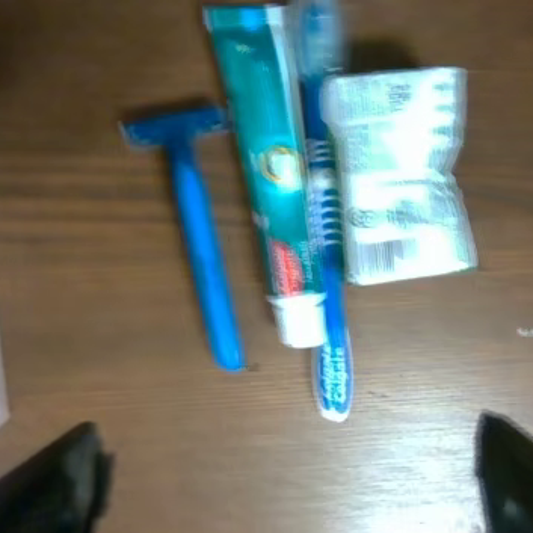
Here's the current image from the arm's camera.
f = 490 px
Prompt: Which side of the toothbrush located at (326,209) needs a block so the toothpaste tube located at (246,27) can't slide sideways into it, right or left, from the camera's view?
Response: left

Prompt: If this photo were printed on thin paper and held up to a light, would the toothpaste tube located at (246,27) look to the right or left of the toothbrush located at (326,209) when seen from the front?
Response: left

